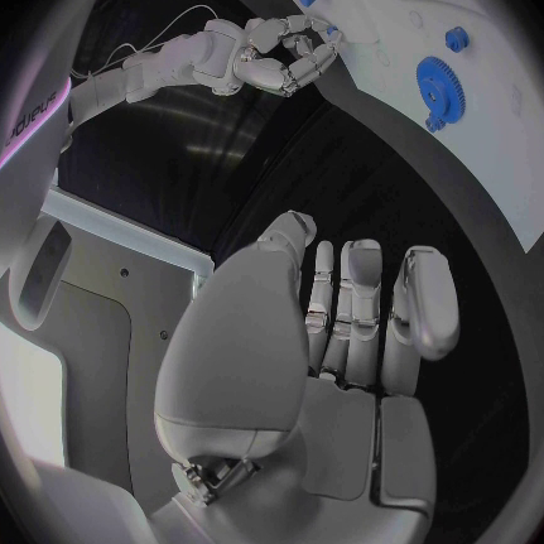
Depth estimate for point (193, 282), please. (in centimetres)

146.7

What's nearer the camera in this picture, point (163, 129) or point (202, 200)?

point (163, 129)

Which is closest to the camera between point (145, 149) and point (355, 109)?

point (355, 109)

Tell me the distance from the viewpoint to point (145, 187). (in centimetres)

102.4

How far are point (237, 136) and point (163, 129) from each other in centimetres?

48.1

